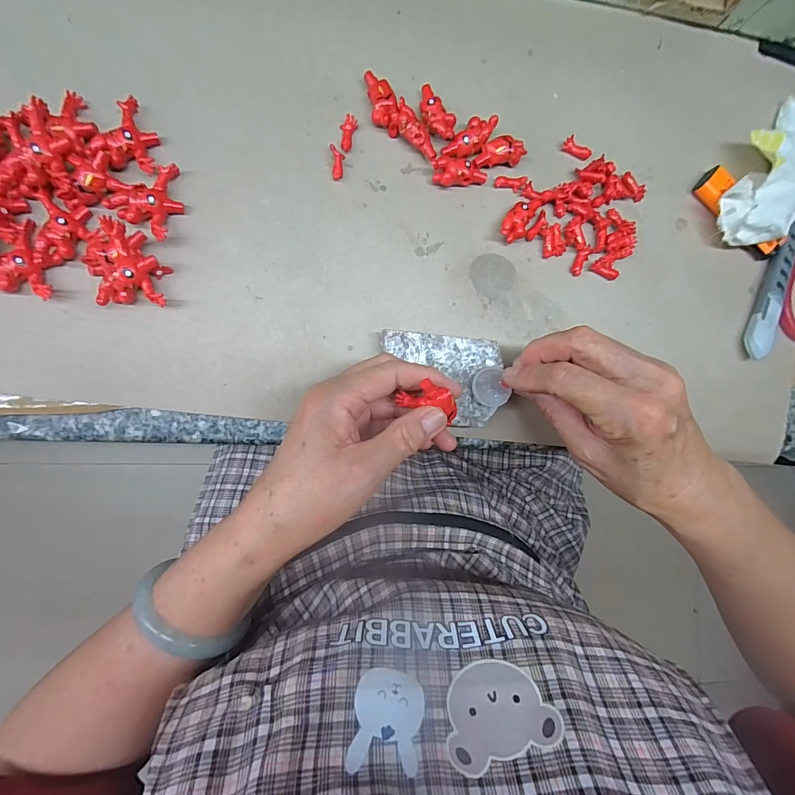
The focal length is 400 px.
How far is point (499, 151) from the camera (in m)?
0.283
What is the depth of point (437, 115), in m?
0.280
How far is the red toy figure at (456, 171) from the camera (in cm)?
28.6
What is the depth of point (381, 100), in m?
0.272
